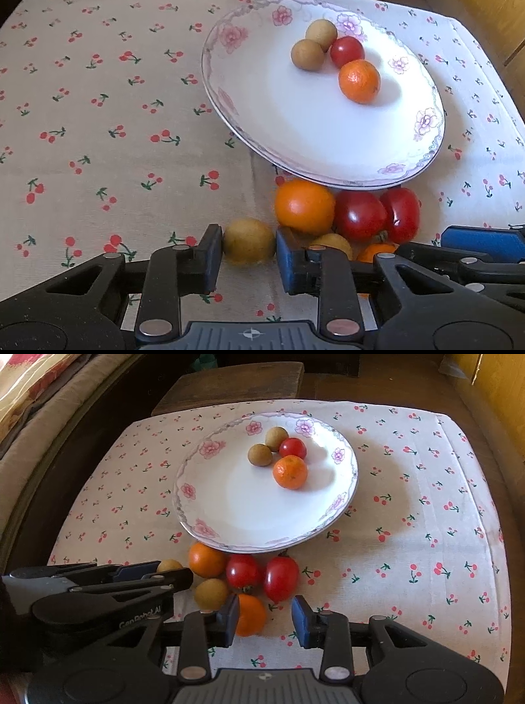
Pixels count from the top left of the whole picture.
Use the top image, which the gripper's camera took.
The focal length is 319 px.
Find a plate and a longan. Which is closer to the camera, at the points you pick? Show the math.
Plate: at (295, 135), depth ≈ 21.2 cm
Longan: at (250, 240), depth ≈ 14.7 cm
Comparison: 14.7 < 21.2
Answer: longan
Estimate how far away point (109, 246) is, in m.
0.161
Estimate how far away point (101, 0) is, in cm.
26.9
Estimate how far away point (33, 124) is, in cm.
18.7
